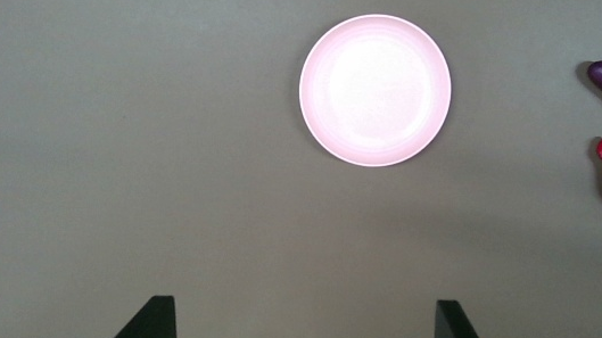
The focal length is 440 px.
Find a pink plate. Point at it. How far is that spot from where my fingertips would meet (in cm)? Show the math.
Where the fingertips would meet: at (305, 325), depth ≈ 16.4 cm
Pink plate: at (373, 82), depth ≈ 59.3 cm
Ahead = object depth - fingertip depth = 59.3 - 16.4 = 42.9 cm
Right of the fingertips ≈ 6.4 cm
Down from the fingertips ≈ -16.4 cm
Total distance = sqrt(ahead^2 + right^2 + down^2) = sqrt(42.9^2 + 6.4^2 + (-16.4)^2) = 46.4 cm
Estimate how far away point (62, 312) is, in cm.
68.6
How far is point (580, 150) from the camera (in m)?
0.607
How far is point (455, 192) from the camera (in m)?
0.623
